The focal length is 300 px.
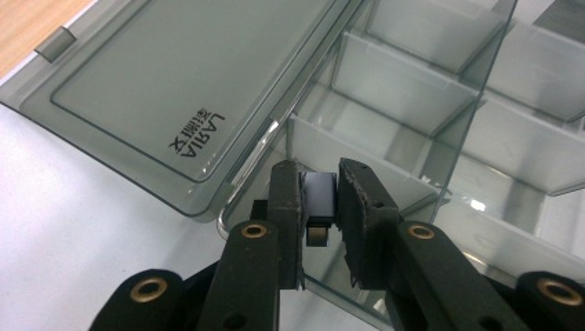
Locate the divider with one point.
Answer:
(345, 155)

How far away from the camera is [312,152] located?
5.30 inches

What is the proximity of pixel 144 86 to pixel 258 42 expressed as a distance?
6.9 centimetres

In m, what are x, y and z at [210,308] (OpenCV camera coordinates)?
(-0.014, 0.025, 0.052)

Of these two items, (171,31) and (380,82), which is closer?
(380,82)

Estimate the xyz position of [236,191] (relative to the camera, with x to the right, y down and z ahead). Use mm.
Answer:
(-17, 7, 89)

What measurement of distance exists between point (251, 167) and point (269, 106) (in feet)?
0.238

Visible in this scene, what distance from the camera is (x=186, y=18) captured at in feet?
0.594

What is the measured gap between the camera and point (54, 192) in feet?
0.475

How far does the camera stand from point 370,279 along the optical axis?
0.266 feet

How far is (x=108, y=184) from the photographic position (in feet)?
0.483

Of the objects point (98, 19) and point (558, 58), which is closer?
point (558, 58)

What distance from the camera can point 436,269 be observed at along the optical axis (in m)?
0.060

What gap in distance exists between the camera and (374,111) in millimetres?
165

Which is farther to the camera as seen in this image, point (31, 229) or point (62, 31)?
point (62, 31)

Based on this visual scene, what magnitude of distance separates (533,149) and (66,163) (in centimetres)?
22.2

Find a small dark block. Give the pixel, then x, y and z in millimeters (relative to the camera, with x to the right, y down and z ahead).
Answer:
[319,197], at (8, 10, 93)

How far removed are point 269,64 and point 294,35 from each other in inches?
1.02

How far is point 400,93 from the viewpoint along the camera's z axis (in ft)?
0.475
